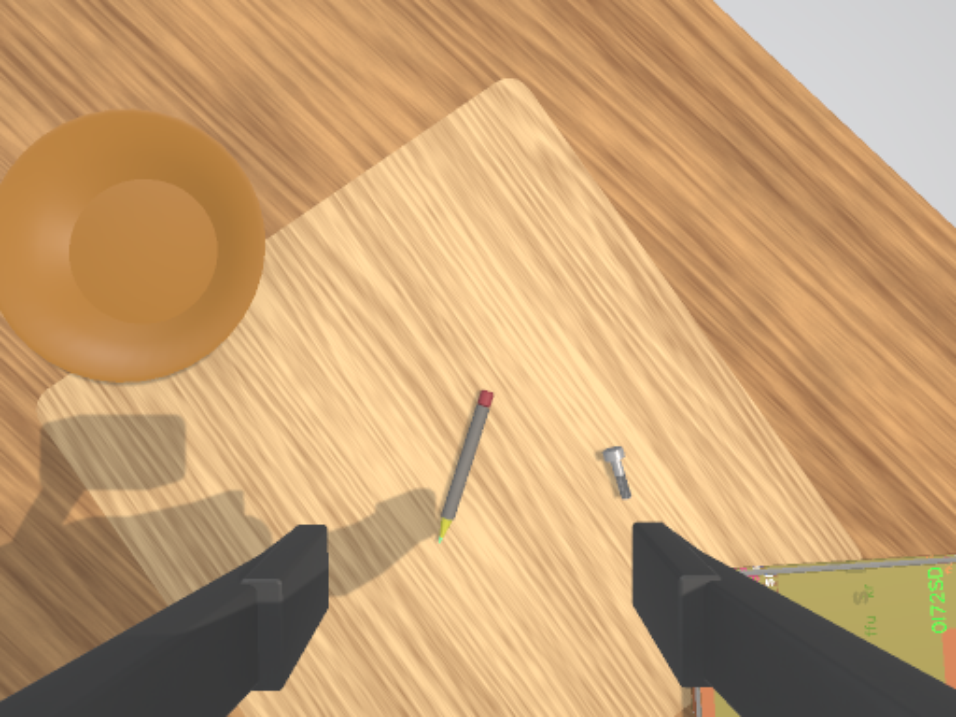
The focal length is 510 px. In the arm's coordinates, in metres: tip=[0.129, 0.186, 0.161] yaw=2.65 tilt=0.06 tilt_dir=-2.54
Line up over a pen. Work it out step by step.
Pen: pixel (465, 462)
Where the gripper would land: (472, 471)
Error right in the image ~ -0.003 m
Error up in the image ~ 0.006 m
Image right, in the arm's axes = (cos(yaw), sin(yaw)) = (cos(2.65), sin(2.65)) = (-0.882, 0.472)
Image up, in the arm's axes = (-sin(yaw), cos(yaw)) = (-0.472, -0.882)
Move = error right * image right + error up * image up = -0.003 * (-0.882, 0.472) + 0.006 * (-0.472, -0.882) = (0.000, -0.007) m
Goal = tip + move = (0.129, 0.186) + (0.000, -0.007) = (0.129, 0.179) m
Distance to move = sqrt(0.000**2 + (-0.007)**2) = 0.007 m
Lined up to begin with (within 0.02 m)? 0.007 < 0.02, so yes
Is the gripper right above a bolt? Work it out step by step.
Bolt: pixel (618, 469)
Where the gripper would land: (472, 471)
Error right in the image ~ 0.080 m
Error up in the image ~ 0.001 m
Image right, in the arm's axes = (cos(yaw), sin(yaw)) = (cos(2.65), sin(2.65)) = (-0.882, 0.472)
Image up, in the arm's axes = (-sin(yaw), cos(yaw)) = (-0.472, -0.882)
Move = error right * image right + error up * image up = 0.080 * (-0.882, 0.472) + 0.001 * (-0.472, -0.882) = (-0.071, 0.037) m
Goal = tip + move = (0.129, 0.186) + (-0.071, 0.037) = (0.058, 0.223) m
Distance to move = sqrt((-0.071)**2 + 0.037**2) = 0.080 m
Lined up (within 0.02 m)? 0.080 >= 0.02, so no
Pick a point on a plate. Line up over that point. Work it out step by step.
Plate: pixel (127, 245)
Where the gripper would land: (472, 471)
Error right in the image ~ -0.188 m
Error up in the image ~ 0.127 m
Image right, in the arm's axes = (cos(yaw), sin(yaw)) = (cos(2.65), sin(2.65)) = (-0.882, 0.472)
Image up, in the arm's axes = (-sin(yaw), cos(yaw)) = (-0.472, -0.882)
Move = error right * image right + error up * image up = -0.188 * (-0.882, 0.472) + 0.127 * (-0.472, -0.882) = (0.106, -0.201) m
Goal = tip + move = (0.129, 0.186) + (0.106, -0.201) = (0.235, -0.015) m
Distance to move = sqrt(0.106**2 + (-0.201)**2) = 0.227 m
Lined up to begin with (within 0.02 m)? 0.227 >= 0.02, so no
